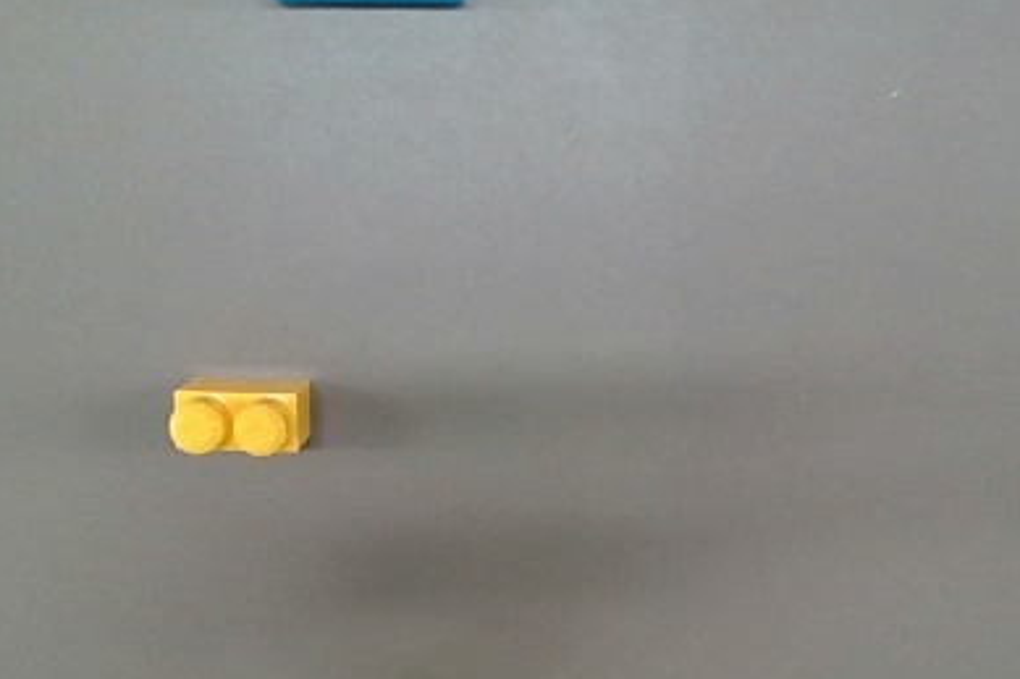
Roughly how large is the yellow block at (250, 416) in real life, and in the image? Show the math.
Physical span ≈ 6.8 cm
Opposite edges: (172, 414), (310, 419)
Span in the image = √((310 − 172)² + (419 − 414)²) = 138 px
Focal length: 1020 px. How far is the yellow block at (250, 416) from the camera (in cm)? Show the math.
Depth = focal length × physical span ÷ span in the image = 1020 × 6.8 ÷ 138 = 50.3 cm
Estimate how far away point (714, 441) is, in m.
0.57
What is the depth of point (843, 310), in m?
0.55
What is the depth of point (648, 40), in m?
0.52
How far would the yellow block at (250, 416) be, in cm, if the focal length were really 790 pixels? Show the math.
Depth = focal length × physical span ÷ span in the image = 790 × 6.8 ÷ 138 = 38.9 cm
